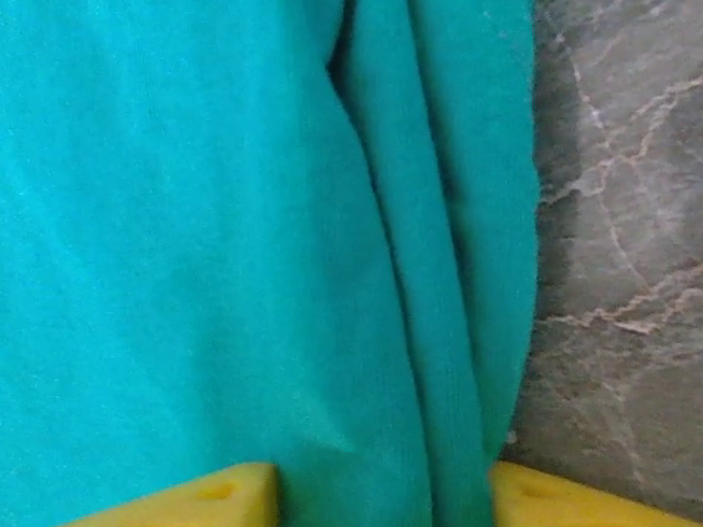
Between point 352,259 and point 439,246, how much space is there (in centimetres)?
1.3

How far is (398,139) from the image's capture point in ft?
0.263

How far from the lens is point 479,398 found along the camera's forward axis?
0.276ft

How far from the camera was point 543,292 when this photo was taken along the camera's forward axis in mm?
81

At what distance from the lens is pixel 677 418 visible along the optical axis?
0.240 feet

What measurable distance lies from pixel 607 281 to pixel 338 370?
4.0cm

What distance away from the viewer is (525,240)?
78 mm

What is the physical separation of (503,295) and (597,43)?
0.035m

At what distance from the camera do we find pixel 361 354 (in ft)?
0.275

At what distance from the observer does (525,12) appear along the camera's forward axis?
7.2 cm

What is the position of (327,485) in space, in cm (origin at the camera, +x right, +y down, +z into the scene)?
(-0.4, 3.5, 9.0)

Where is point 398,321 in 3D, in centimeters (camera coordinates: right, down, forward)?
(0.7, 0.8, 8.3)

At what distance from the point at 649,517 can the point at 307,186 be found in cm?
6.2

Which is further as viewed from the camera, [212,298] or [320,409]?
[212,298]

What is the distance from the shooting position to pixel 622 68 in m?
0.070

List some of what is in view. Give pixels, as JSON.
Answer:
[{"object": "teal cloth", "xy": [161, 217]}]
